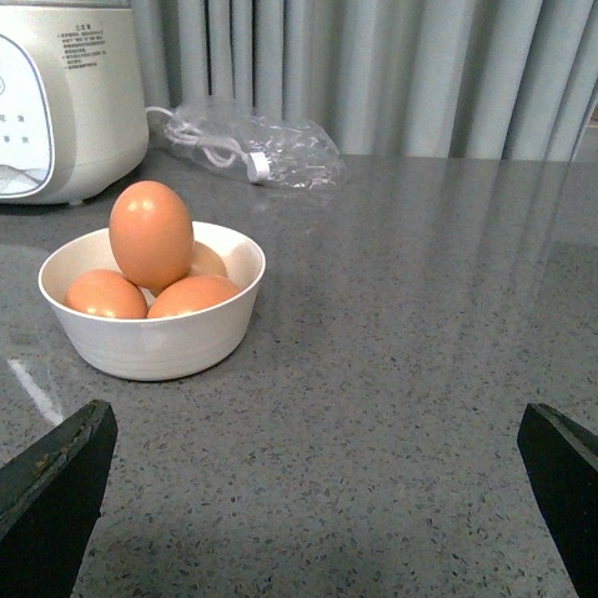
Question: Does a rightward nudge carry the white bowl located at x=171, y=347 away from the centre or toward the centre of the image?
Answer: Toward the centre

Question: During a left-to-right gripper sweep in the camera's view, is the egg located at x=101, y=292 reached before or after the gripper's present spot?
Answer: Before

